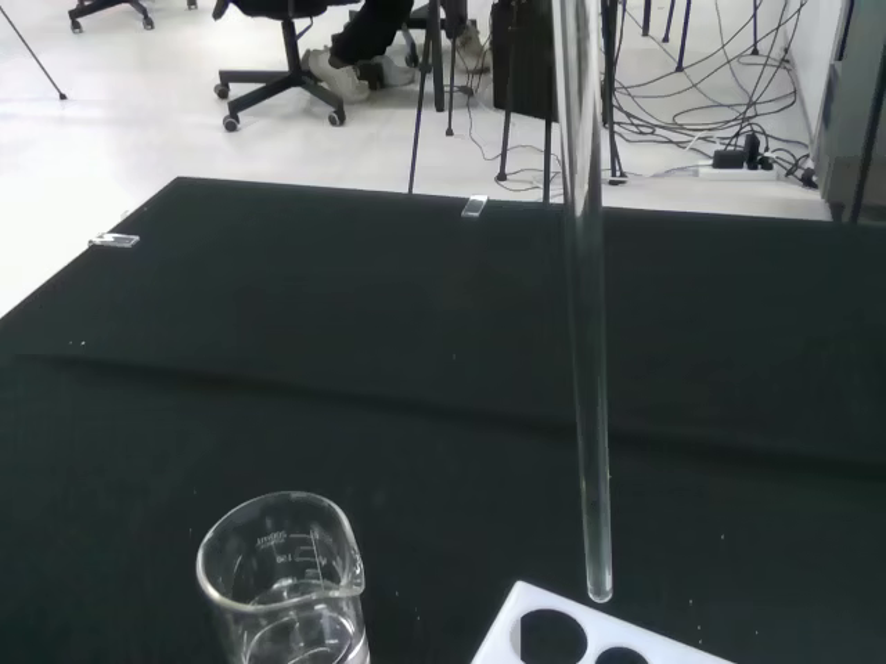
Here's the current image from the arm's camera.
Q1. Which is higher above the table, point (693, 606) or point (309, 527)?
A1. point (309, 527)

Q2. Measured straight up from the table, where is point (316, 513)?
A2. 9 centimetres

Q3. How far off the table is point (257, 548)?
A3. 7 centimetres

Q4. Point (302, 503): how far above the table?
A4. 9 centimetres

